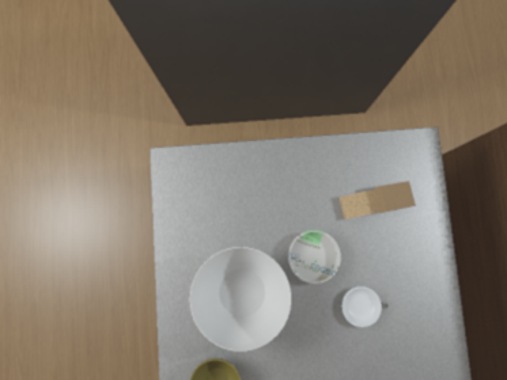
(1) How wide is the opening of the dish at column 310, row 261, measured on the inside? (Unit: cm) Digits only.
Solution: 10.8
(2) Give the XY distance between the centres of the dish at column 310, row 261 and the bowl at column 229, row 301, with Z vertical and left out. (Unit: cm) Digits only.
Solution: 17.8
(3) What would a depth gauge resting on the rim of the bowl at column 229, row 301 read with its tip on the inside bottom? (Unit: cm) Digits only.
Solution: 10.5
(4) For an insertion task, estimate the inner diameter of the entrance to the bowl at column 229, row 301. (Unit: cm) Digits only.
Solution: 20.0
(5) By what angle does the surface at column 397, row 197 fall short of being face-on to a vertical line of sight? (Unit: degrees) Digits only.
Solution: 22
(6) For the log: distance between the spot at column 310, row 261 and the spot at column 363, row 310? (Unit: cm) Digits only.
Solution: 15.7
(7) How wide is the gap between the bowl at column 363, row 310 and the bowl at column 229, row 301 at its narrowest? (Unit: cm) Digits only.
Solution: 13.9
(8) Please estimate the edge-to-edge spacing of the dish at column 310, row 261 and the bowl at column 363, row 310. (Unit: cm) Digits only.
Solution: 5.0
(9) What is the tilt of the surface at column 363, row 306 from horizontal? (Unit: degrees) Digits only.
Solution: 2
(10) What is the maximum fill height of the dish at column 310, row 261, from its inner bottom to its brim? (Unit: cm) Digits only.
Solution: 2.5
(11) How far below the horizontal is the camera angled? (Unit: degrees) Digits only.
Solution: 83
